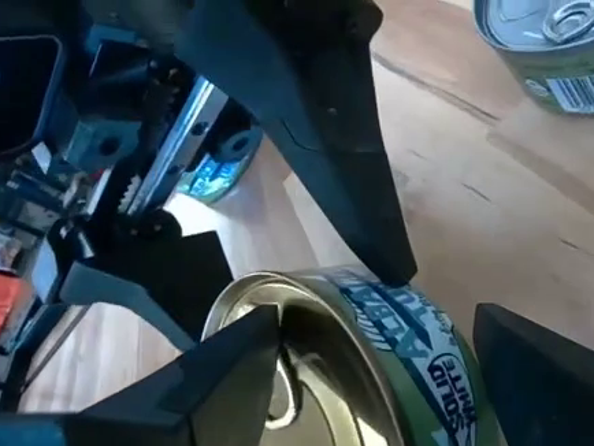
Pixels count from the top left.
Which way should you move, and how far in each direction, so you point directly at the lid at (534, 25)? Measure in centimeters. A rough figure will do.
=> right by 5 cm / up by 7 cm
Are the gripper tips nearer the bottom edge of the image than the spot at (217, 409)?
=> no
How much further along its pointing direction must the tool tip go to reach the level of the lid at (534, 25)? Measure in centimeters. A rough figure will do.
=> about 4 cm
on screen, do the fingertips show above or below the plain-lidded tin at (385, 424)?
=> above
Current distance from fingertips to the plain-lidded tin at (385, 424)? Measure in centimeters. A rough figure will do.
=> about 3 cm
